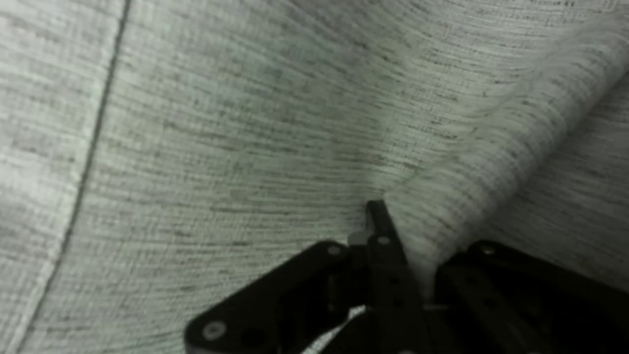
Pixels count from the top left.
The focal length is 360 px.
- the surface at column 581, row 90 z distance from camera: 14.0 cm
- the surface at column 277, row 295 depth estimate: 9.8 cm
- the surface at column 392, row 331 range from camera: 7.7 cm
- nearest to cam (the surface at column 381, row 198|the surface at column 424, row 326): The surface at column 424, row 326
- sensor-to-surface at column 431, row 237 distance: 12.6 cm
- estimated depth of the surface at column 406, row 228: 13.6 cm
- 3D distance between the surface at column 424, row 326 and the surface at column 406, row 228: 6.0 cm
